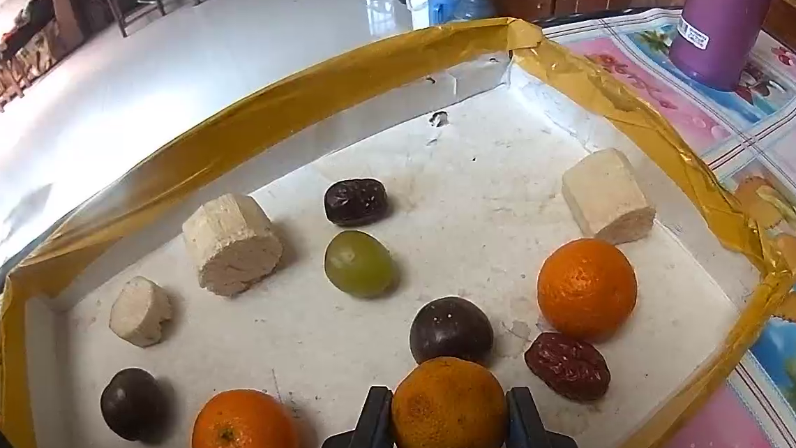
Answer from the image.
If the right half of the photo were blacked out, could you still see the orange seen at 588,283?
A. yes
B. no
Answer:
B
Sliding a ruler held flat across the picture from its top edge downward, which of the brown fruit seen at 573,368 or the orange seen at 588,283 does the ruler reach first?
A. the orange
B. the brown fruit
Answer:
A
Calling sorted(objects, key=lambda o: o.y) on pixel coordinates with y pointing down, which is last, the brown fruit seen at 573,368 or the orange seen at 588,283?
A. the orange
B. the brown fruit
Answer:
B
